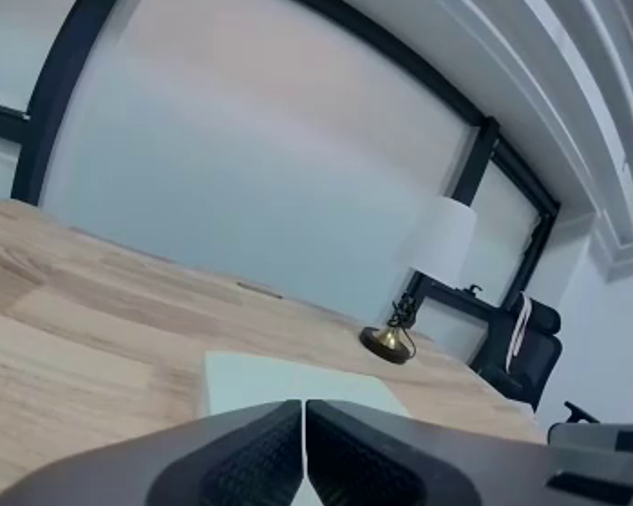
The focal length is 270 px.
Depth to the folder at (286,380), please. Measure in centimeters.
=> 25.5
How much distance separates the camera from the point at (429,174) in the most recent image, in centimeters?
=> 116.2
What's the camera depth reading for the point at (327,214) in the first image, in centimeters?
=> 105.7
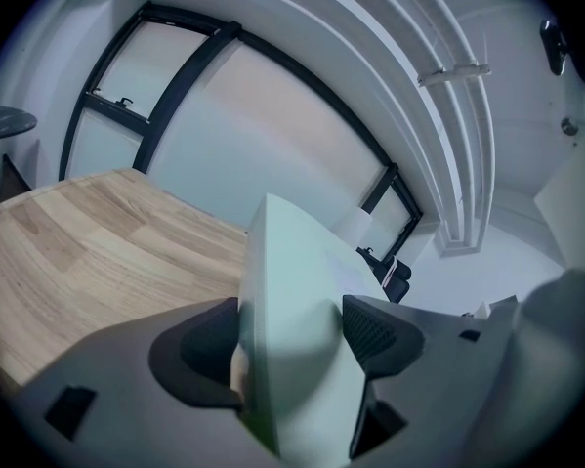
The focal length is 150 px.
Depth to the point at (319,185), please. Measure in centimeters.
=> 105.0
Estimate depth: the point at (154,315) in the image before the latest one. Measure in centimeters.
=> 34.5
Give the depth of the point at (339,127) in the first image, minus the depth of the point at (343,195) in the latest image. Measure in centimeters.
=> -15.4
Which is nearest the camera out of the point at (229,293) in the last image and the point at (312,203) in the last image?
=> point at (229,293) in the last image
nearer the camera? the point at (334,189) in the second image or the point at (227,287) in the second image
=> point at (227,287) in the second image
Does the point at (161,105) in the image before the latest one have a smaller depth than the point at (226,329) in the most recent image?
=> Nope
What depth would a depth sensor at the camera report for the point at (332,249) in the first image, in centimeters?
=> 109.9
